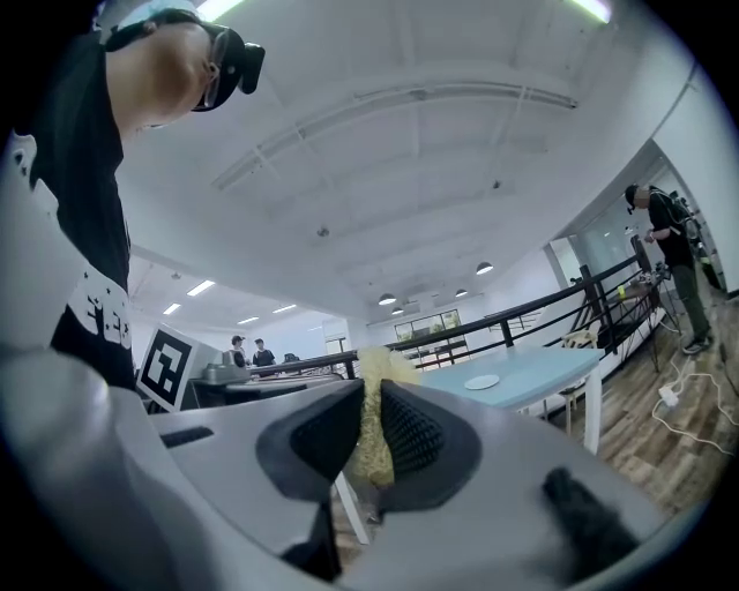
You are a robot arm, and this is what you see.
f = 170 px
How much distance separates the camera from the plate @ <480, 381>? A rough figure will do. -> Approximately 0.7 meters
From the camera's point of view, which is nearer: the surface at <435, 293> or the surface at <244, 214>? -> The surface at <244, 214>
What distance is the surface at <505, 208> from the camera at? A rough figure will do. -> Approximately 4.0 meters
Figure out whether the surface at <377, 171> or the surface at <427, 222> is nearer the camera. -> The surface at <377, 171>
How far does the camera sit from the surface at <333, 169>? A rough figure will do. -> Approximately 2.4 meters
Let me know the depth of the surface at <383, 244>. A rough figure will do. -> Approximately 4.9 meters
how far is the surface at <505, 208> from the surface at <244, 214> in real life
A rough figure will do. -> Approximately 6.2 meters
